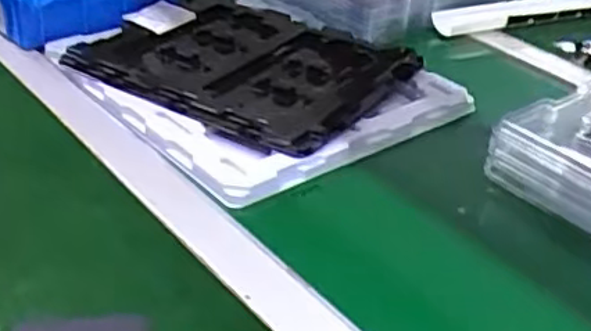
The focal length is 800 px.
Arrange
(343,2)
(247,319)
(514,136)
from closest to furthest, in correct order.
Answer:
(247,319) → (514,136) → (343,2)

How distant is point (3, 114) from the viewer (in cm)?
67.1

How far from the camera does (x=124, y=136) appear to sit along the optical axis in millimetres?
668

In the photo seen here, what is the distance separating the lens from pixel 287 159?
61.0 centimetres

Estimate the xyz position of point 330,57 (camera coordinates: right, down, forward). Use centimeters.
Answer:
(3.4, -10.3, 75.8)

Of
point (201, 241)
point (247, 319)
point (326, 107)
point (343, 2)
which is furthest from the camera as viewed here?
point (343, 2)

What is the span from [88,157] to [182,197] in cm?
9.3

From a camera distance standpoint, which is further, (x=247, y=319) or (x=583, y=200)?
(x=583, y=200)

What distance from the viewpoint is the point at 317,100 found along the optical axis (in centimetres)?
68.4

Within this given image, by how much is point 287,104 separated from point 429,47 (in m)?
0.24

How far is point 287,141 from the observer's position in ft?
2.10

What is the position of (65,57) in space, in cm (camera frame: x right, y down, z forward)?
(-21.0, -9.9, 73.0)

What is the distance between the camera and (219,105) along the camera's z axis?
64.7 cm

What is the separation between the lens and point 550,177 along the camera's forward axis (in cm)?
61.2

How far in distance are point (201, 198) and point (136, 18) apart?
0.26 m

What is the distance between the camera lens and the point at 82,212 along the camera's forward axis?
557 millimetres

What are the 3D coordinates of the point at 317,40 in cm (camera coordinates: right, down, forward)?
(2.1, -12.1, 77.3)

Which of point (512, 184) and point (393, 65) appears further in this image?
point (393, 65)

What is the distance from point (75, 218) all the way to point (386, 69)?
316mm

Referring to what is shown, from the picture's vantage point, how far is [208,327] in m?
0.48

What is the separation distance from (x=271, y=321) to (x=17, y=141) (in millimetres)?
272

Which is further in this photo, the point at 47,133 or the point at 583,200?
the point at 47,133

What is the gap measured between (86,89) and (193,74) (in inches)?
3.77
